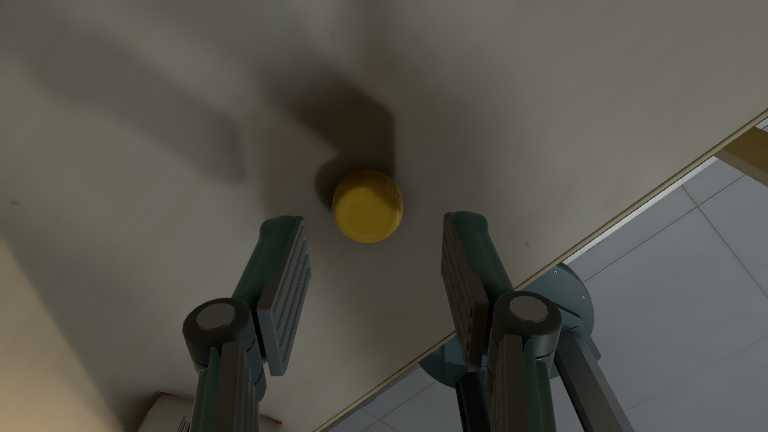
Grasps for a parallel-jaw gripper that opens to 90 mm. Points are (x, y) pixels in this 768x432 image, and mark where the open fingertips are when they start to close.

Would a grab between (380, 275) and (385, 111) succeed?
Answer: Yes

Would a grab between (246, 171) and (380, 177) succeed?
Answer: No

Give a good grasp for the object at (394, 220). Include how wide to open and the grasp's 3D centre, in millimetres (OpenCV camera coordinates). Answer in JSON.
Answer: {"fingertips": [[306, 199], [430, 204]], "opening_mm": 48, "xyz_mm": [-6, -5, 170]}

